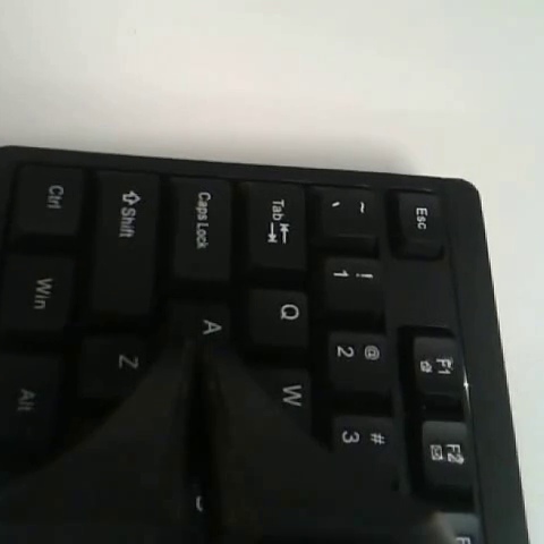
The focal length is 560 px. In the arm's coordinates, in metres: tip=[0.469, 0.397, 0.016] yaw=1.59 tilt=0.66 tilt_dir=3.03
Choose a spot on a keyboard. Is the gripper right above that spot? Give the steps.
Keyboard: pixel (345, 280)
Going straight down, the gripper lands at: (184, 408)
Gap right in the picture ≈ 0.038 m
Gap up in the picture ≈ 0.030 m
Picture right, in the arm's axes = (cos(yaw), sin(yaw)) = (cos(1.59), sin(1.59)) = (-0.019, 1.000)
Picture up, in the arm's axes = (-sin(yaw), cos(yaw)) = (-1.000, -0.019)
Move = gap right × picture right + gap up × picture up = 0.038 × (-0.019, 1.000) + 0.030 × (-1.000, -0.019) = (-0.031, 0.037) m
New position = tip + move = (0.469, 0.397) + (-0.031, 0.037) = (0.438, 0.434) m
Length of the move = √((-0.031)² + 0.037²) = 0.048 m
Lined up (within 0.02 m)? 0.048 ≥ 0.02, so no
